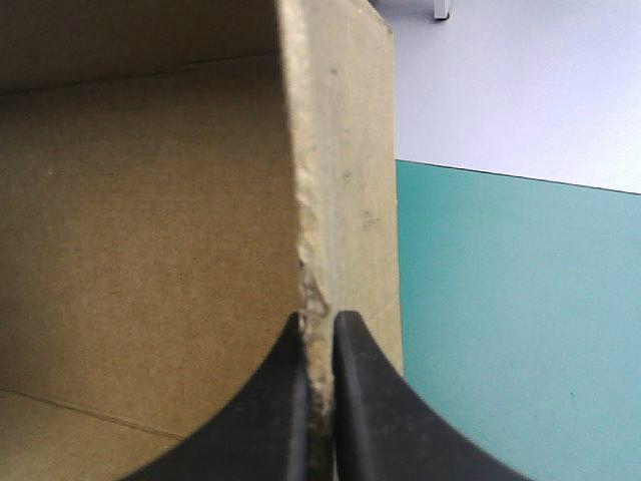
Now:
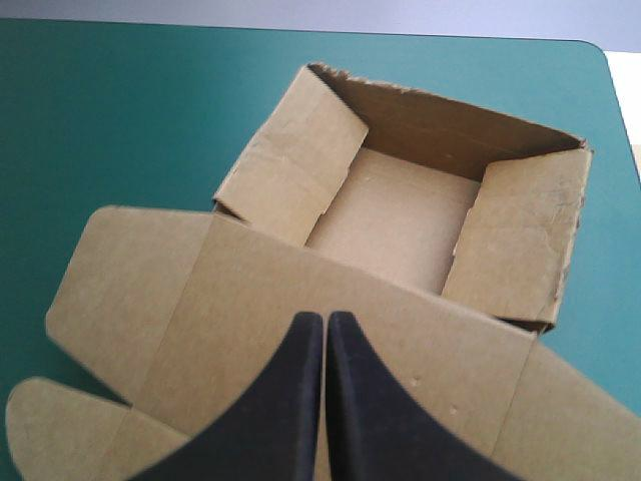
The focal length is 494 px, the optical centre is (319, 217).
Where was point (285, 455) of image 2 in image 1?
on the gripper
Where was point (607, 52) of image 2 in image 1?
out of view
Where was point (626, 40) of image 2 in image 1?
out of view
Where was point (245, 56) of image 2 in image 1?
[478, 214]
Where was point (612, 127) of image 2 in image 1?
out of view
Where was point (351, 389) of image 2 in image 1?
on the gripper
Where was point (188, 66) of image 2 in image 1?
[406, 218]
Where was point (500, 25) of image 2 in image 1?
out of view
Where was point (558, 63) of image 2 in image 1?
out of view
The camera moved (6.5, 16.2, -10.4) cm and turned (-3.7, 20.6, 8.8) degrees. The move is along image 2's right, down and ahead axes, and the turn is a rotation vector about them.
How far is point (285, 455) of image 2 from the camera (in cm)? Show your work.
Same point in image 1: it moves with the camera, so can't triangulate
Depth by eye ~ 6.4 cm
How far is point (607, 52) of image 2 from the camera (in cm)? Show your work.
Same point in image 1: out of view, so can't triangulate
Depth by eye ~ 62.9 cm
